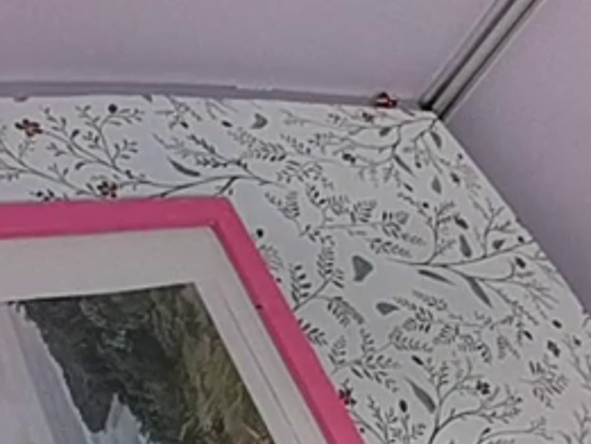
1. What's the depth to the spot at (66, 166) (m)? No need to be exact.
0.52m
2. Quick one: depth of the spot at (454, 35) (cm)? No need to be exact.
85cm
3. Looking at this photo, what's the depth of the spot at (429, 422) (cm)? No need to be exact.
52cm
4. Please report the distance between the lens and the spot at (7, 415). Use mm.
357mm
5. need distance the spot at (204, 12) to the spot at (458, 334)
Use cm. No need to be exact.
34cm
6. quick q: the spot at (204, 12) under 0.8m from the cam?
yes
